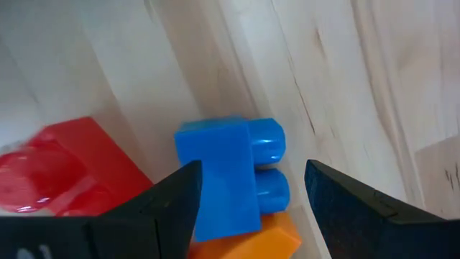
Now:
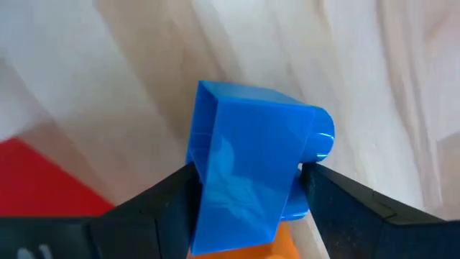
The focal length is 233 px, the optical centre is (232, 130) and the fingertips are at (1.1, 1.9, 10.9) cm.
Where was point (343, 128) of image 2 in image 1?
[338, 135]
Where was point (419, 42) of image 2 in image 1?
[394, 70]
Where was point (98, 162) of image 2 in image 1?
[145, 142]
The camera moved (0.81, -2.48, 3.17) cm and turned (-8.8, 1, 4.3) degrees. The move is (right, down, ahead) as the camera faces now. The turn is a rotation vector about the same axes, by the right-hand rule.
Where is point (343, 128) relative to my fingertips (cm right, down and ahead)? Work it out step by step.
In image 1: (338, 135)
Lens distortion: small
Without the rotation = (338, 135) rotated by (8.8, -1, -4.3) degrees = (333, 91)
Disparity in y = 91 - 128 = -37 px
Pixels from centre = 91 - 130 = -39 px
Depth = (focal length * move down - pixels from centre * move ahead) / disparity = (233 * (-2.48) - (-39) * 3.17) / (-37) = (-577.84 - (-123.63)) / (-37) = -454.21 / (-37) = 12.3 cm
Right of the camera = (x - centre x) * depth / focal length = (343 - 232) * 12.3 / 233 = 5.9 cm
Down from the camera = (y - centre y) * depth / focal length = (128 - 130) * 12.3 / 233 = -0.1 cm
Offset = (right, down, depth) - fingertips = (5.9, -0.1, 12.3) - (1.1, 1.9, 10.9) = (4.8, -2.0, 1.4) cm
Would closing now pinch that exact spot? no
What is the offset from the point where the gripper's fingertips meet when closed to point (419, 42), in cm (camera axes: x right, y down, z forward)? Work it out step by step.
In image 1: (394, 70)
Lens distortion: small
Without the rotation = (394, 70) rotated by (8.8, -1, -4.3) degrees = (391, 18)
Disparity in x = 391 - 419 = -28 px
Pixels from centre = 391 - 232 = 159 px
Depth = (focal length * move right - pixels from centre * move ahead) / disparity = (233 * 0.81 - 159 * 3.17) / (-28) = (188.73 - 504.03) / (-28) = -315.3 / (-28) = 11.3 cm
Right of the camera = (x - centre x) * depth / focal length = (419 - 232) * 11.3 / 233 = 9.1 cm
Down from the camera = (y - centre y) * depth / focal length = (42 - 130) * 11.3 / 233 = -4.3 cm
Offset = (right, down, depth) - fingertips = (9.1, -4.3, 11.3) - (1.1, 1.9, 10.9) = (8.0, -6.2, 0.4) cm
Would closing now pinch that exact spot? no
